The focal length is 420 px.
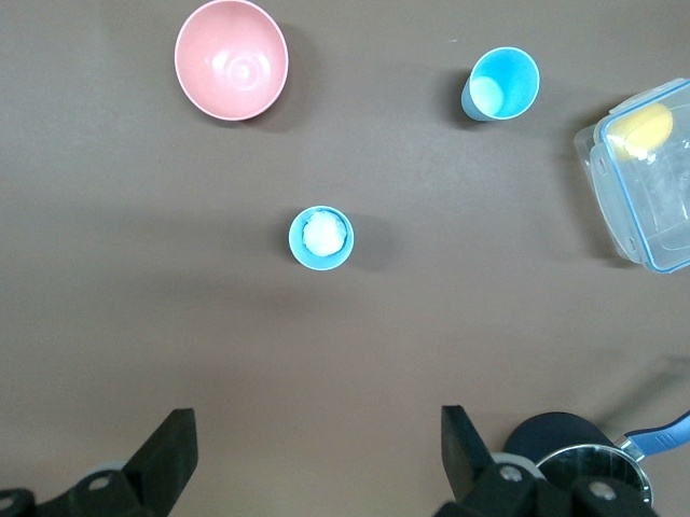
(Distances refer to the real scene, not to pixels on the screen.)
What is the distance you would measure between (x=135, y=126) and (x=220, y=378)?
0.367 metres

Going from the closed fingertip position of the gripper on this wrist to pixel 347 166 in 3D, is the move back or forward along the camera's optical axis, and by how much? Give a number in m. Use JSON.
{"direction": "forward", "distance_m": 0.384}

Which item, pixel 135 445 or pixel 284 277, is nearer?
pixel 284 277

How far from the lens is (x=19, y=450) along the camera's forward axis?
0.637 meters

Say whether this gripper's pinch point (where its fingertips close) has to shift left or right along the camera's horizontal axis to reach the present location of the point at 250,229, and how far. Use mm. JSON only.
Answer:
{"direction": "left", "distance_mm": 121}

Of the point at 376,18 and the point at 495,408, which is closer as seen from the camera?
the point at 376,18

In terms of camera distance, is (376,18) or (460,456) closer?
(460,456)

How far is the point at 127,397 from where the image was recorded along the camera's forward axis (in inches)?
24.28

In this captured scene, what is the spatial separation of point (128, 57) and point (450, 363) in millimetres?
593

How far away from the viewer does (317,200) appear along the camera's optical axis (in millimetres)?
557

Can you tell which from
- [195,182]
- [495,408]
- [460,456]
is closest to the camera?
[460,456]

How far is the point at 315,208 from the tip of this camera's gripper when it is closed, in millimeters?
363

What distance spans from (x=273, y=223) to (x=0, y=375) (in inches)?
18.62

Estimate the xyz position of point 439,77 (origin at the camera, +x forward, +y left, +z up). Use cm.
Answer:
(52.3, -11.6, 23.1)

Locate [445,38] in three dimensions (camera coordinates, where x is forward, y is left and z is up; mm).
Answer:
(515, -122, 276)

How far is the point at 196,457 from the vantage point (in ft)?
0.500

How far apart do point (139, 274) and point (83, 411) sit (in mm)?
239

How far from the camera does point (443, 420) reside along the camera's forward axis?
14.4cm

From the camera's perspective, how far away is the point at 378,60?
522mm

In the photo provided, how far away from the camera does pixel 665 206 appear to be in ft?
1.599

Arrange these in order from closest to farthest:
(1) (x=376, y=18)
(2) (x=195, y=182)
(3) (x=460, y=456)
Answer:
1. (3) (x=460, y=456)
2. (1) (x=376, y=18)
3. (2) (x=195, y=182)

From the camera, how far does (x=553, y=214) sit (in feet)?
1.805

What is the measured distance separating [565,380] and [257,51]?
608mm

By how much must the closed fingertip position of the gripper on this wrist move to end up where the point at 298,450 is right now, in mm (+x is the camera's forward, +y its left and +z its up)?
(460, 64, -227)

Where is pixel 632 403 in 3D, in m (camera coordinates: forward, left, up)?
(0.595, -0.410, -0.207)

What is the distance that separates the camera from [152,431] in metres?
0.625

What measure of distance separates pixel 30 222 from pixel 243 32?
1.282 feet
